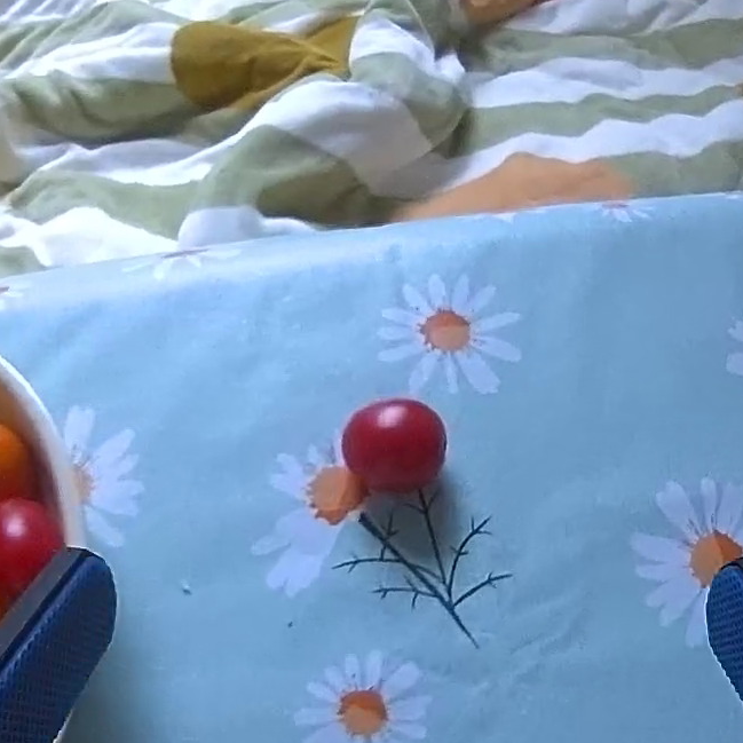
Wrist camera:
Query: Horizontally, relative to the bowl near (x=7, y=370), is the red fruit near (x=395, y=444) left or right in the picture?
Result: right
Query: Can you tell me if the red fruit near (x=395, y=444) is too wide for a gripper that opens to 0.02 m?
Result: Yes
